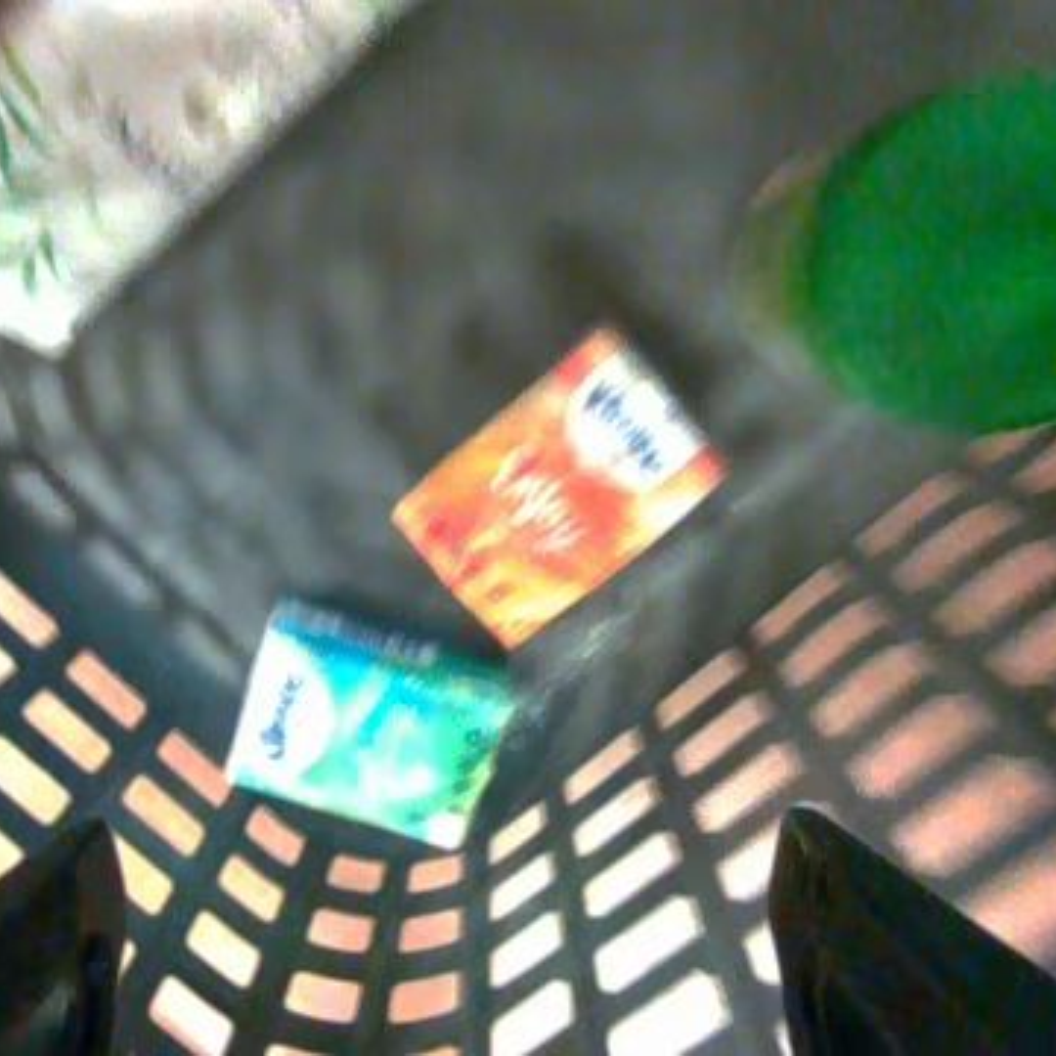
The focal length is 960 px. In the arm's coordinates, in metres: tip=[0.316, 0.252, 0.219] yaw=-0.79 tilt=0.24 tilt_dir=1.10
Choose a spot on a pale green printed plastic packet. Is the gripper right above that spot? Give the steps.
Pale green printed plastic packet: pixel (376, 714)
Spot straight below the gripper: (498, 518)
Gap right in the picture ≈ -0.034 m
Gap up in the picture ≈ -0.057 m
Picture right, in the arm's axes = (cos(yaw), sin(yaw)) = (cos(-0.79), sin(-0.79)) = (0.704, -0.710)
Picture up, in the arm's axes = (-sin(yaw), cos(yaw)) = (0.710, 0.704)
Move = gap right × picture right + gap up × picture up = -0.034 × (0.704, -0.710) + (-0.057) × (0.710, 0.704) = (-0.064, -0.016) m
New position = tip + move = (0.316, 0.252) + (-0.064, -0.016) = (0.252, 0.236) m
Distance to move = √((-0.064)² + (-0.016)²) = 0.066 m
Lined up (within 0.02 m)? 0.066 ≥ 0.02, so no
